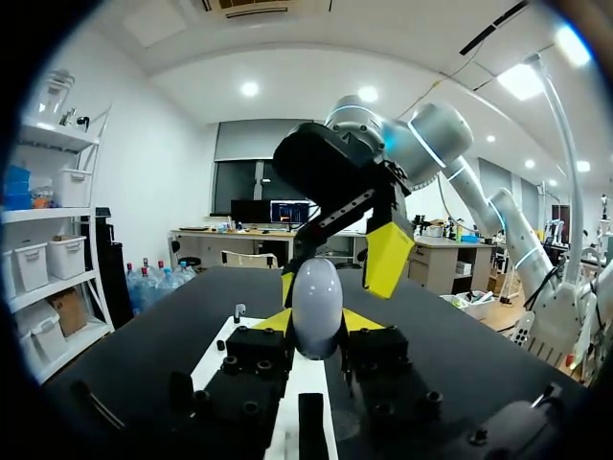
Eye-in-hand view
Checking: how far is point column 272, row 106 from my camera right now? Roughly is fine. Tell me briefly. The camera is separated from point column 272, row 106 by 2.3 metres.
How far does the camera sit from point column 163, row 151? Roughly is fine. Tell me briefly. Relative to the camera, point column 163, row 151 sits at a depth of 1.8 metres.
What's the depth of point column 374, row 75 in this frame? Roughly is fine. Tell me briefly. From where the picture was taken, point column 374, row 75 is about 1.6 metres away.
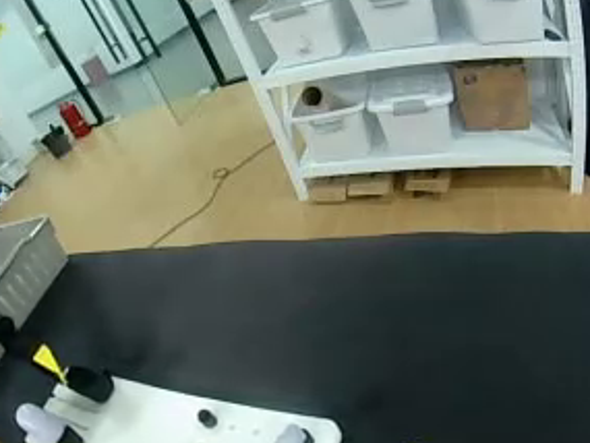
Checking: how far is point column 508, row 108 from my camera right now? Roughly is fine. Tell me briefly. The camera is separated from point column 508, row 108 by 1.5 metres.
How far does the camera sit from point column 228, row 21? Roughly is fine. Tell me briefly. Relative to the camera, point column 228, row 21 sits at a depth of 1.4 metres.
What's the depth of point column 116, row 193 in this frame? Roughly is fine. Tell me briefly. From where the picture was taken, point column 116, row 193 is about 2.7 metres away.
